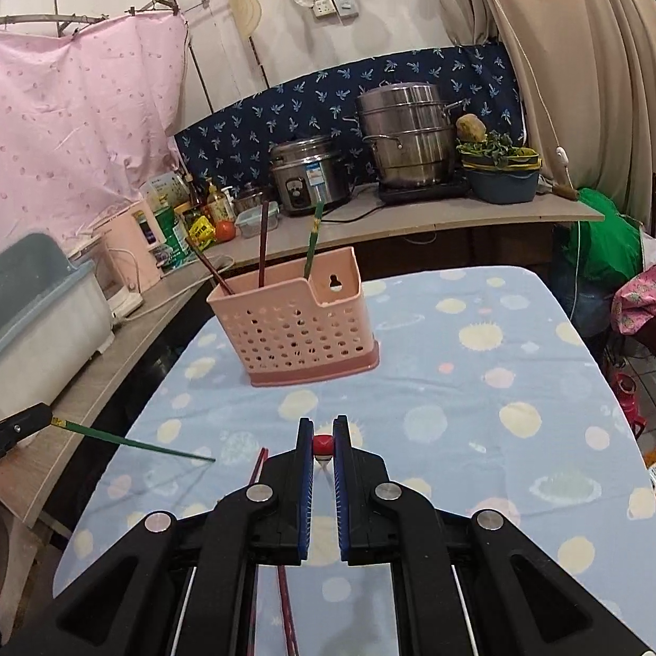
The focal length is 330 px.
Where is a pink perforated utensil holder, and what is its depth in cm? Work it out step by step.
Pixel: (293, 331)
Edges: (277, 264), (307, 382)
Span in the image = √((307 - 277)² + (382 - 264)²) = 122 px
Actual span ≈ 15.8 cm
Distance = focal length · actual span / span in the image = 330 · 15.8 / 122 = 42.7 cm
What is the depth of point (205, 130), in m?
1.115
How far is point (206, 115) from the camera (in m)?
1.144
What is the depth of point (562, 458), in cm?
23.5
